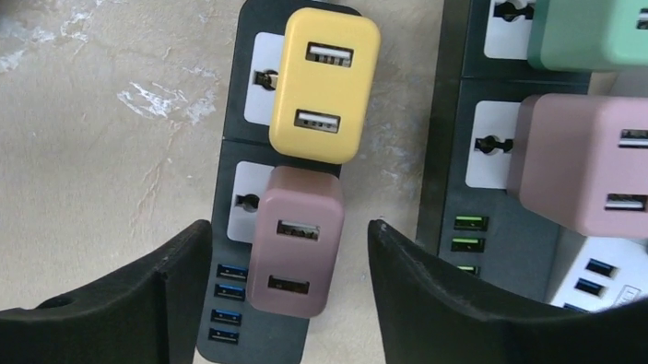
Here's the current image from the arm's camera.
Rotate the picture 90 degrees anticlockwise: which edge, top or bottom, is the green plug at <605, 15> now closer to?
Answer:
top
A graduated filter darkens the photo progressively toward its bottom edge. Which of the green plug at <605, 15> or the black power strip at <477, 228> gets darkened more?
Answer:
the black power strip
